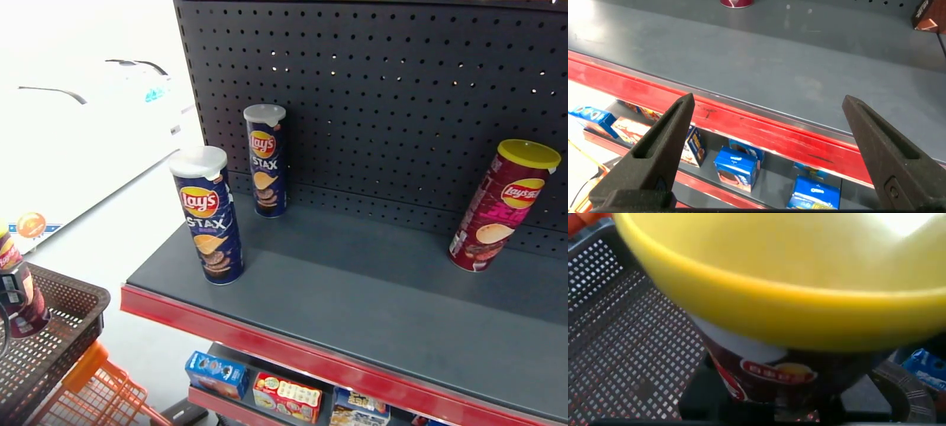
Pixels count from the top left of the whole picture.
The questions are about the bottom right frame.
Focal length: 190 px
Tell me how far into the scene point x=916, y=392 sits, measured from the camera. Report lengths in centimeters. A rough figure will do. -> 16 cm
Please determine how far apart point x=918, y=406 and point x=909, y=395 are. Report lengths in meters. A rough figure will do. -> 0.01 m
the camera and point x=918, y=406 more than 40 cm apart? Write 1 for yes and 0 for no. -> 0
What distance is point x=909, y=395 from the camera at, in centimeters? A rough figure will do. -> 16 cm
